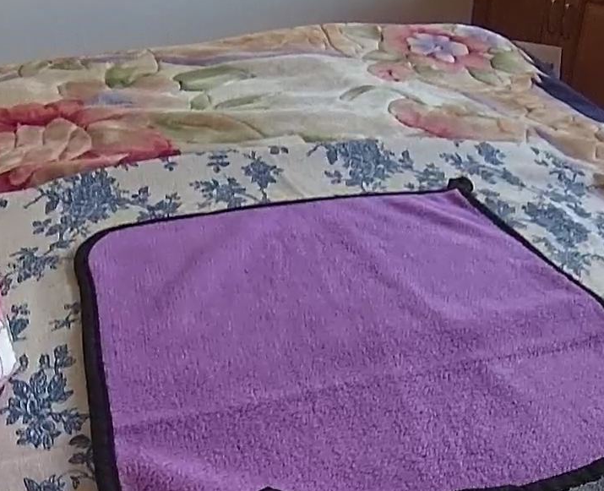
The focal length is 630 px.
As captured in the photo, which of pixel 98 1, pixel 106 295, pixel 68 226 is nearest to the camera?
pixel 106 295

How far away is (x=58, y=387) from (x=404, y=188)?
311mm

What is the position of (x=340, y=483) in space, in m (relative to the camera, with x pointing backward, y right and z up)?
(-0.221, 0.015, -0.088)

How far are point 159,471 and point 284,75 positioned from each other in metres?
0.647

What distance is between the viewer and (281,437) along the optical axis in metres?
0.241

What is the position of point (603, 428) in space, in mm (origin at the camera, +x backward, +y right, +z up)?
(-256, 139, -76)

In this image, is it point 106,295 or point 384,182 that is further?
point 384,182

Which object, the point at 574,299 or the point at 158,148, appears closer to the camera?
the point at 574,299

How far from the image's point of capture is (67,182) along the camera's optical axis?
457 mm

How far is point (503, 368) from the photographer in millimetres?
288

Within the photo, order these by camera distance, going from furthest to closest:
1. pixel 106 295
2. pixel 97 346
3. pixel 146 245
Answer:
pixel 146 245
pixel 106 295
pixel 97 346

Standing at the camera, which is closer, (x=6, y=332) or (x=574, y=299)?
(x=6, y=332)

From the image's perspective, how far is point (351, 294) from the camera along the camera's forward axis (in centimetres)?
33.6

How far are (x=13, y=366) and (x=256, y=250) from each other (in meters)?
0.159

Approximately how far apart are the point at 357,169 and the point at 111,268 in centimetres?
23.3

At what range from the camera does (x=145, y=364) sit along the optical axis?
0.276 metres

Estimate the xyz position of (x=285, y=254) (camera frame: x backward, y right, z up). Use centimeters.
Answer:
(-36.9, -1.0, -0.5)

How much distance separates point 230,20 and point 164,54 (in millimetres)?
841

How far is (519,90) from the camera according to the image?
2.827ft

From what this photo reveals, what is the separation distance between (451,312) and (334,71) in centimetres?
55.9

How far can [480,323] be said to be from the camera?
1.032 ft

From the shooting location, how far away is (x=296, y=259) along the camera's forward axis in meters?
0.365

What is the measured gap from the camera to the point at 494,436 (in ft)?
0.814
